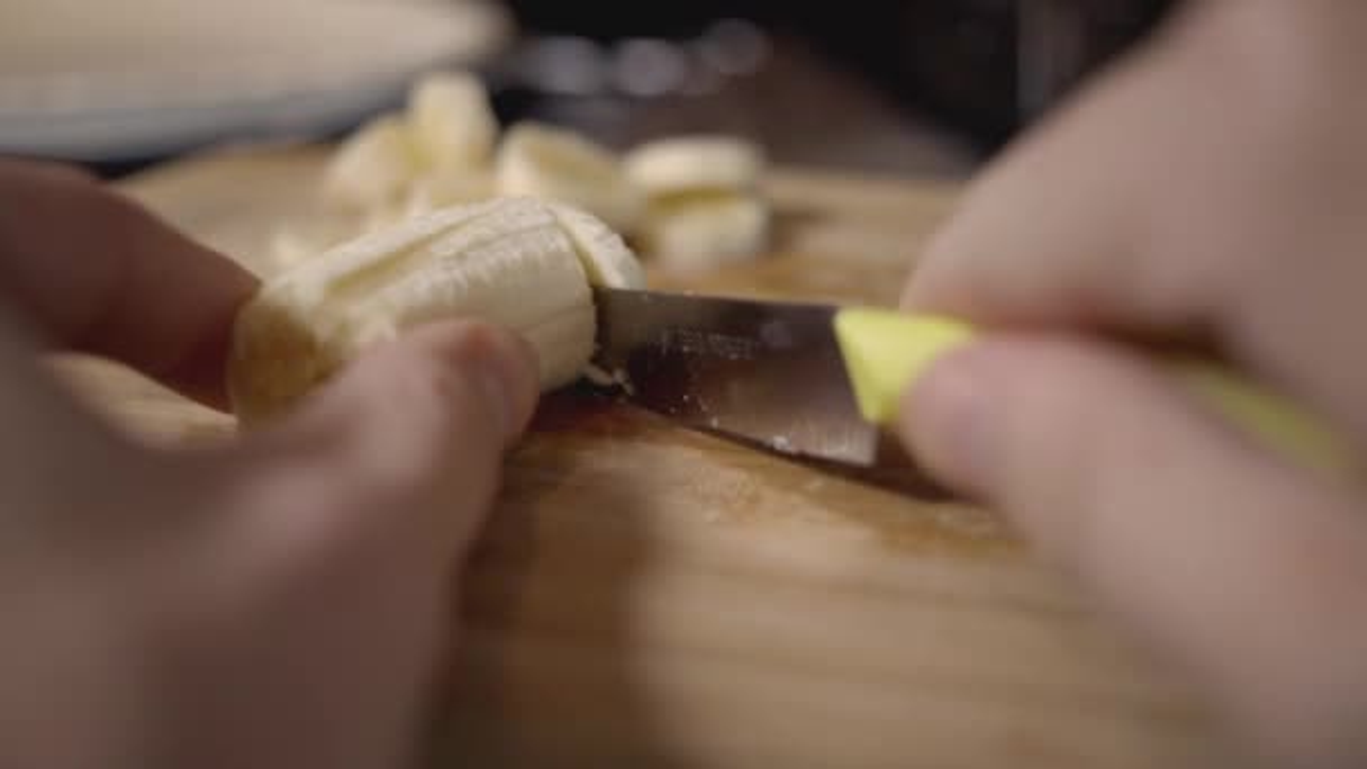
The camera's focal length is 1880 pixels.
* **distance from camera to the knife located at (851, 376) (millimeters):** 302
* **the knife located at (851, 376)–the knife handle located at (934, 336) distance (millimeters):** 26
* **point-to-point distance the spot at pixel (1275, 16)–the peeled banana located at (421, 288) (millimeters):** 141
